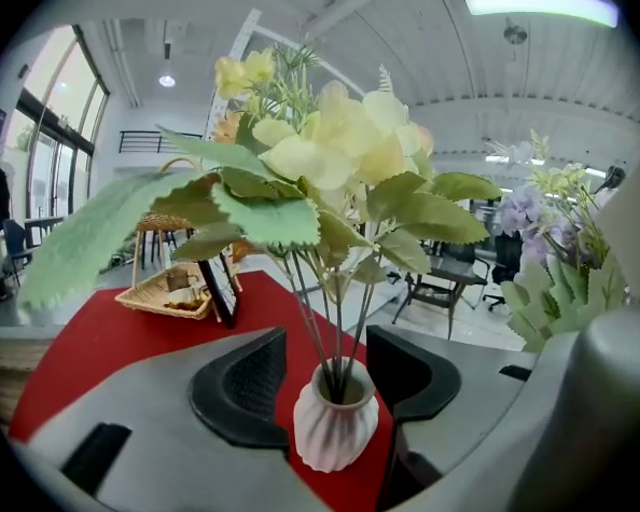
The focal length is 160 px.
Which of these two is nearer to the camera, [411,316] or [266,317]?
[266,317]

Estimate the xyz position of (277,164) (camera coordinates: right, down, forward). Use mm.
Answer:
(-20, -43, 69)

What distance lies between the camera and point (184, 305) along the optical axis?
0.808 ft

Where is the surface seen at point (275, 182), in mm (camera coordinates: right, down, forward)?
(-20, -33, 69)

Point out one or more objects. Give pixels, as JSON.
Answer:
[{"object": "small white ribbed vase", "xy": [335, 431]}, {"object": "green stems", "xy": [338, 320]}]

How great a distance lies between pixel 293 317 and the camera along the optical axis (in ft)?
1.131

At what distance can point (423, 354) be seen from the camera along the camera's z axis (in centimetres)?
6.5

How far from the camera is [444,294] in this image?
138.1cm

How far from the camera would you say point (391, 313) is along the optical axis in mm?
1626

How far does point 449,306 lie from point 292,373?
1.602 m

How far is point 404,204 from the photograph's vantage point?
3.29 inches

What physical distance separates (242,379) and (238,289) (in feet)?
1.265

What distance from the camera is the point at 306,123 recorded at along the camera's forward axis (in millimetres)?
71

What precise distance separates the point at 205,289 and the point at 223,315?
0.298ft

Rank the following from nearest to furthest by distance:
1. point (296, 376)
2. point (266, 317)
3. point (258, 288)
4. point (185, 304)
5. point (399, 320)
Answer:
point (296, 376), point (185, 304), point (266, 317), point (258, 288), point (399, 320)

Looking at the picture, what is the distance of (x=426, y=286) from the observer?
5.232 ft

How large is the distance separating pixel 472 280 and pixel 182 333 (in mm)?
1569

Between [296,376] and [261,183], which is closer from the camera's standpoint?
[261,183]
